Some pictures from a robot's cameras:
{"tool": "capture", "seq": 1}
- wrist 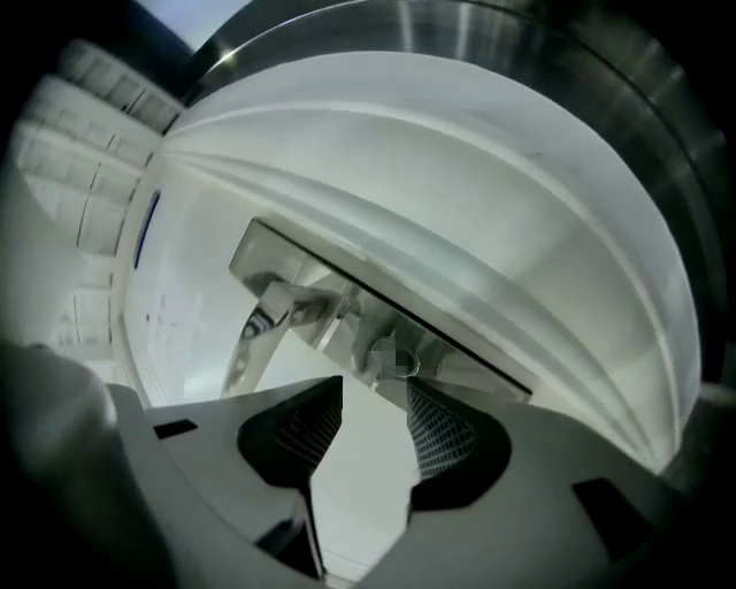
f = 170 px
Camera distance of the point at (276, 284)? The z-distance from the camera to the point at (276, 284) is 3.8 in.
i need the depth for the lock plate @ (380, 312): In this image, the depth of the lock plate @ (380, 312) is roughly 5.2 in.
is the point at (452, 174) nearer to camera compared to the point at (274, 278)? yes
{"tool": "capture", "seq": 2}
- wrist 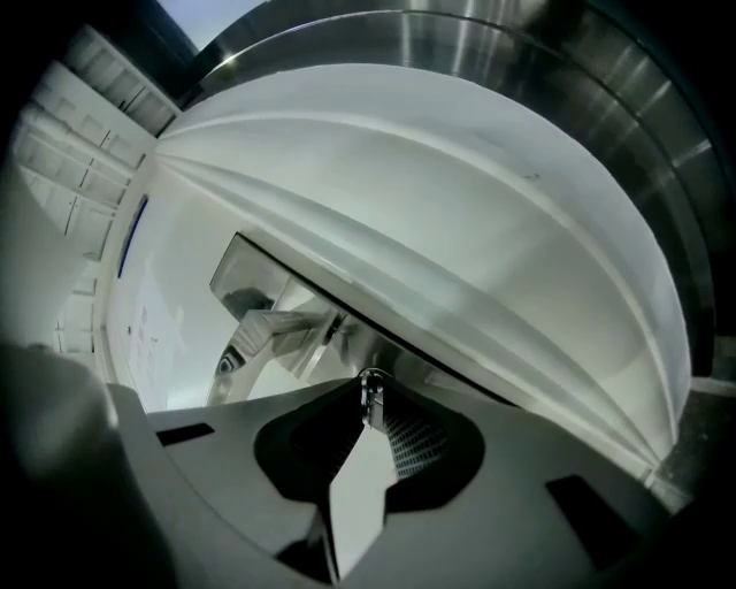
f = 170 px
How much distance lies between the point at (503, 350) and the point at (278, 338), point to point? Measured in 3D, the distance from the point at (503, 350) to the point at (278, 338) is 5.3 in.
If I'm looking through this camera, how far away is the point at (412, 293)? The range from the camera to the point at (412, 293) is 4.0 in.
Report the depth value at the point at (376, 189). From the look of it, the point at (376, 189) is 3.9 in from the camera.
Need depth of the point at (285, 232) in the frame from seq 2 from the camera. The camera sees the point at (285, 232) in the frame from seq 2 at a depth of 4.7 in.
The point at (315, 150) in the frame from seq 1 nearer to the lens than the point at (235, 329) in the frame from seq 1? yes
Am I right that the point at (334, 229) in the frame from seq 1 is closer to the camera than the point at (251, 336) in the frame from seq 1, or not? no
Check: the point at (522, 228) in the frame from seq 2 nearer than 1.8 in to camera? no
